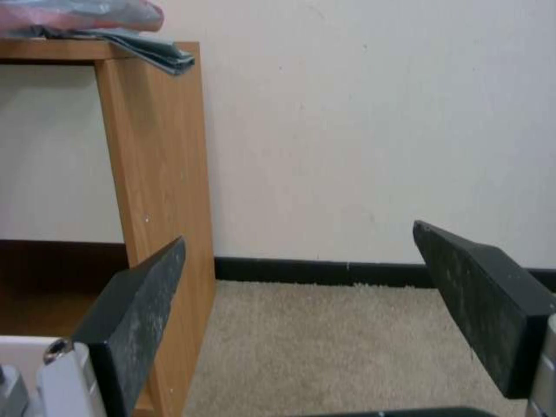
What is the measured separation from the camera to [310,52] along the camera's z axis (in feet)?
2.039

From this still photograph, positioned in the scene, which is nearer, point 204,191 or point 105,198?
point 105,198

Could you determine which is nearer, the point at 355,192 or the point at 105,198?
the point at 105,198

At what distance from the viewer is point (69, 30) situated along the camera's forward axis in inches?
11.00

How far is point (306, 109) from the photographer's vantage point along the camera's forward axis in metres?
0.660

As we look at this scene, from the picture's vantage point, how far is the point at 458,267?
10.0cm

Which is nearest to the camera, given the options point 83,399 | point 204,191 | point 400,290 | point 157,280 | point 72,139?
point 83,399

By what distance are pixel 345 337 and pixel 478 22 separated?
599 mm

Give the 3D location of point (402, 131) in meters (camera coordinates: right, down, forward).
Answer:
(0.298, -0.140, 0.680)

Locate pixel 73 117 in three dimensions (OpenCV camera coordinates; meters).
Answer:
(-0.217, -0.073, 0.297)

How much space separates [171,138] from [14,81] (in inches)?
7.20

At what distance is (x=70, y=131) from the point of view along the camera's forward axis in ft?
0.992

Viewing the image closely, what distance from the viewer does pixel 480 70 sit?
63.8 cm

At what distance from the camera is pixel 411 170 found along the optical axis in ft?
2.334

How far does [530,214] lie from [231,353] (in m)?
0.824

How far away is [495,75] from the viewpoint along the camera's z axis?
641 mm

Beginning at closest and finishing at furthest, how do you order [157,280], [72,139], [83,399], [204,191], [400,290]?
[83,399] < [157,280] < [72,139] < [204,191] < [400,290]

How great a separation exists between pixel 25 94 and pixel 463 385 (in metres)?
0.784

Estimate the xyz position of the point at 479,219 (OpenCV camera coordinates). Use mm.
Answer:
(544, 22, 758)

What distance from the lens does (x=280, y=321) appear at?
0.691m

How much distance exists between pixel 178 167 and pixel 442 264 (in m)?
0.429

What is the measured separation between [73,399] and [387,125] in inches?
27.88

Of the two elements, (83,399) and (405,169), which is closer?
(83,399)
